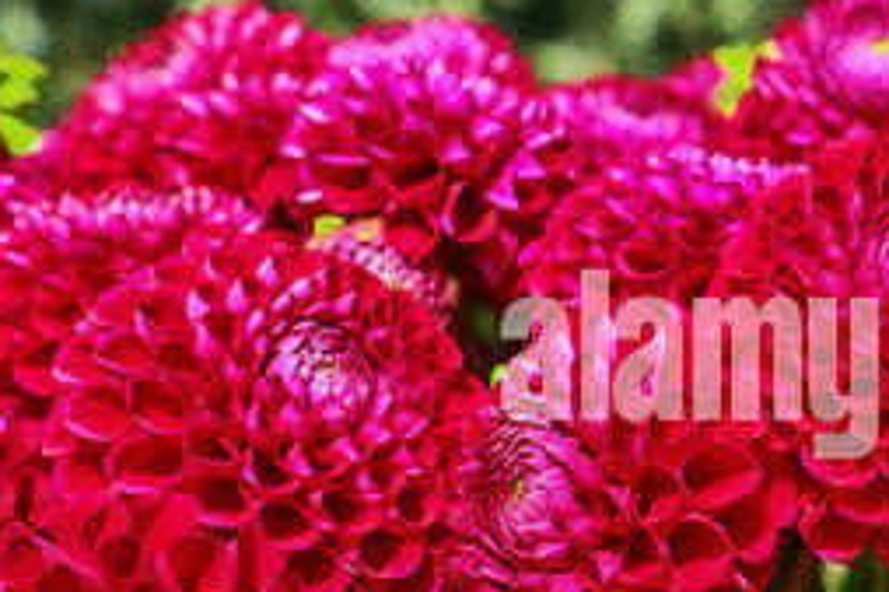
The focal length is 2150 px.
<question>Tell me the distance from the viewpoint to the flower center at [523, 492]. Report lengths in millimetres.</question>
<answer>397</answer>
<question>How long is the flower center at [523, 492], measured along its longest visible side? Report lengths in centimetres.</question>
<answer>2.5</answer>
